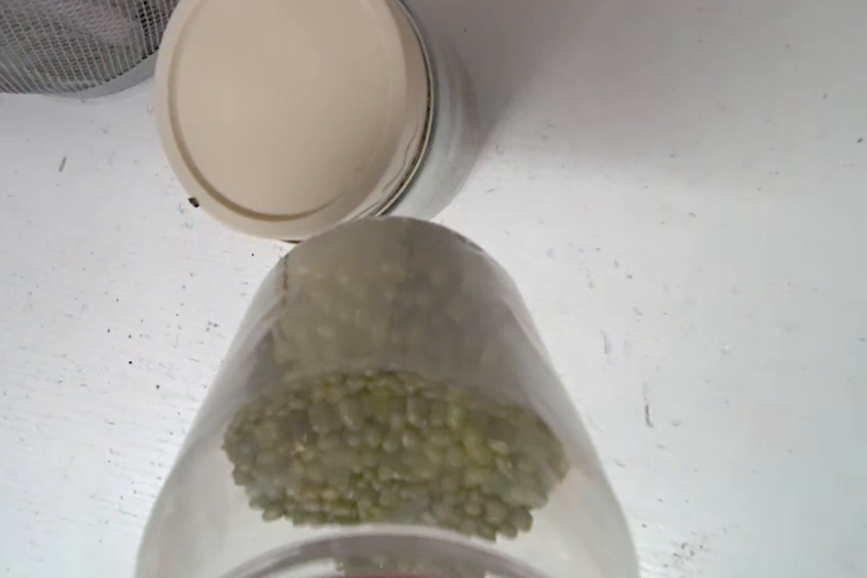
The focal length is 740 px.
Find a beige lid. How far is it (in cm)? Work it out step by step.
Pixel: (291, 68)
Edge pixels: (161, 139), (415, 33)
Size in pixels = sqrt((415 - 161)^2 + (139 - 33)^2) = 275 px
Physical size: about 8.1 cm
Distance = focal length * physical size / size in pixels = 740 * 8.1 / 275 = 21.8 cm
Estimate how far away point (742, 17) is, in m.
0.279
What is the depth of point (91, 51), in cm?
30.4
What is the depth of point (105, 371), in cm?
37.7
